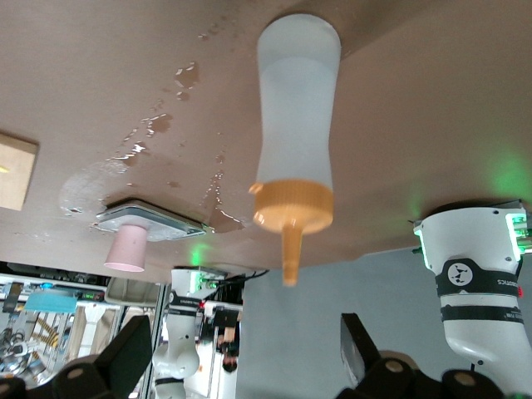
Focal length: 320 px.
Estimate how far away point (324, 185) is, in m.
0.205
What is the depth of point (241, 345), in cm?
218.3
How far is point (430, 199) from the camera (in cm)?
55.0
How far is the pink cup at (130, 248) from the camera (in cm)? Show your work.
Physical size ≈ 6.3 cm
Opposite edges: (112, 246), (145, 250)
Size in the image = √((145 - 112)² + (250 - 246)²) = 33 px
Distance from the camera = focal length · physical size / size in the image = 320 · 6.3 / 33 = 61.1 cm
